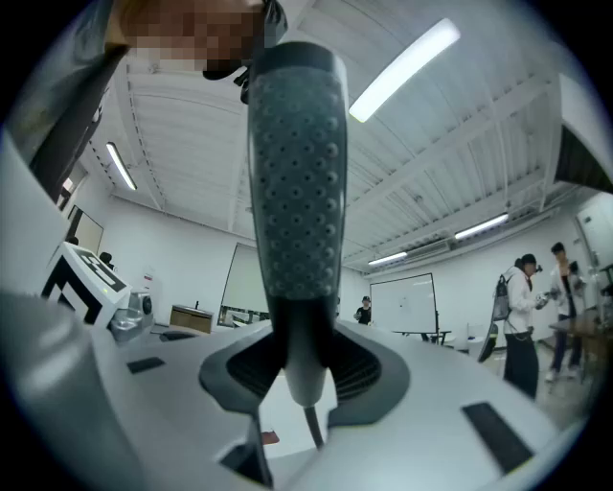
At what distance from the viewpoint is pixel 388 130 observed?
1.19 meters

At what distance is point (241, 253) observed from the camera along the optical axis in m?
3.41

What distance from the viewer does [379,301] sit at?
2.35m

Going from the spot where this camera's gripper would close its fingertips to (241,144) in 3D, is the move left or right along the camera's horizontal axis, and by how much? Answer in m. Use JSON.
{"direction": "left", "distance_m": 0.709}

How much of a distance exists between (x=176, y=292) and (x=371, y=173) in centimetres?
414.0

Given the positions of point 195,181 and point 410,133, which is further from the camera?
point 195,181

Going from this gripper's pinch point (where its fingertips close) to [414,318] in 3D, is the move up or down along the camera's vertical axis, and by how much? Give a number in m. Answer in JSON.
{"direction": "down", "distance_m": 1.033}

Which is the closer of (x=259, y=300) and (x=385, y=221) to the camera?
(x=385, y=221)

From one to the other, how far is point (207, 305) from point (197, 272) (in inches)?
29.18

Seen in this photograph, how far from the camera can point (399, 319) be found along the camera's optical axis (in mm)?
1919

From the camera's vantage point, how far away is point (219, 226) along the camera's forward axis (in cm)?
309.6

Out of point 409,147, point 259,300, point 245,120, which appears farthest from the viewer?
point 259,300

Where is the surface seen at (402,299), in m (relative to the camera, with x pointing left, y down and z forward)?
(-1.532, 0.861, 2.005)

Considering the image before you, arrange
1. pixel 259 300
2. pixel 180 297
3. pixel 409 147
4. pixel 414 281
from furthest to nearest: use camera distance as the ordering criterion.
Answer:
pixel 259 300 > pixel 180 297 > pixel 414 281 > pixel 409 147

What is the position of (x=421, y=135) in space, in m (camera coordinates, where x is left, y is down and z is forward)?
(-1.276, -1.238, 1.117)

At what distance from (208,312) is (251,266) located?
57.23 inches

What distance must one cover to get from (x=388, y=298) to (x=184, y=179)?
416.4 cm

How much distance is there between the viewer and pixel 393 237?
10.255 feet

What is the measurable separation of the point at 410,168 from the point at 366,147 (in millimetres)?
607

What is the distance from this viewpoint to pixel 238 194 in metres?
2.29

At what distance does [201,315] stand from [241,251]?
1.75 m

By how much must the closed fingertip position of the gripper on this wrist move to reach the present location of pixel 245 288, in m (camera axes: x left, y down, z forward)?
(1.481, 0.949, 3.119)

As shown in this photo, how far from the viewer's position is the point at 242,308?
3.07m

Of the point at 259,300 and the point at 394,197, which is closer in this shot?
the point at 394,197

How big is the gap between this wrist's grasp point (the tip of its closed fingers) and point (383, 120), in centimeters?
185.4

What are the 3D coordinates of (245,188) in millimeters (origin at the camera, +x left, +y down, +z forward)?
(1026, -958, 2181)

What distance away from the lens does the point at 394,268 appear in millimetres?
4032
